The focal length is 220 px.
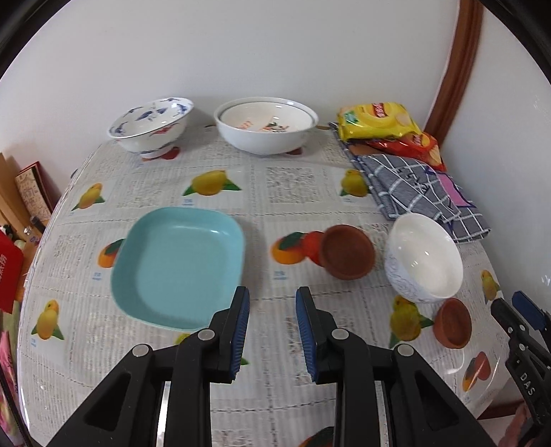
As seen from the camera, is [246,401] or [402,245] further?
[402,245]

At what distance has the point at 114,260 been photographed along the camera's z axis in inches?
9.21

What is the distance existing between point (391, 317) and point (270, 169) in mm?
285

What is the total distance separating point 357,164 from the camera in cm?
39.6

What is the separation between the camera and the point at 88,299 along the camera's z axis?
19.3cm

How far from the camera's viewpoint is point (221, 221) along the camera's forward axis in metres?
0.251

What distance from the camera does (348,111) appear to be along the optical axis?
43.1 centimetres

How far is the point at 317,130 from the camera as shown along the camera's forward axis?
496mm

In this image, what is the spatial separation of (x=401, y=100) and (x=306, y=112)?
32.2 cm

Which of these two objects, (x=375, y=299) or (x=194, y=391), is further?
(x=375, y=299)

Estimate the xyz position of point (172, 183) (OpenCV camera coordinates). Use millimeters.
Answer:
(-170, -69, 331)

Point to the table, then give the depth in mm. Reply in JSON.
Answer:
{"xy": [283, 190], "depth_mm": 342}

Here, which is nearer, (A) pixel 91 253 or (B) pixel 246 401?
(B) pixel 246 401

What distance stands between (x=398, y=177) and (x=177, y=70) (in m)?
0.492

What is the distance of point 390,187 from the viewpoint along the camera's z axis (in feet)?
1.014

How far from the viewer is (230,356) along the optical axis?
0.066 meters

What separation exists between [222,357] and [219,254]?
0.609ft

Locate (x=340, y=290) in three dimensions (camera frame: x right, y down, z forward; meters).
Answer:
(0.077, 0.078, 0.243)
